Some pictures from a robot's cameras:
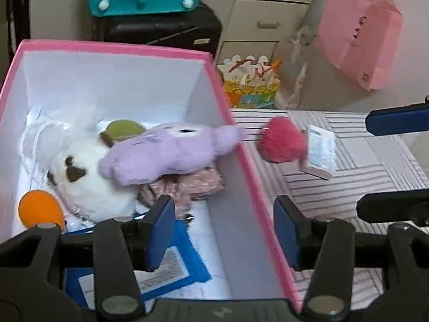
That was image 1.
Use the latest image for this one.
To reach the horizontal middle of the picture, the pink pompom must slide left.
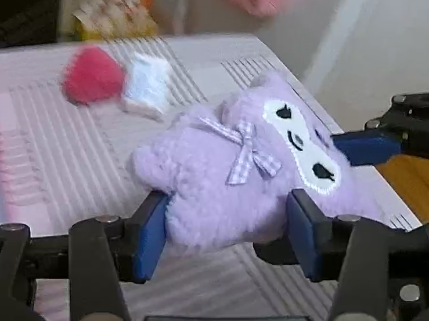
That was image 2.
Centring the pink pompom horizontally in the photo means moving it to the right.
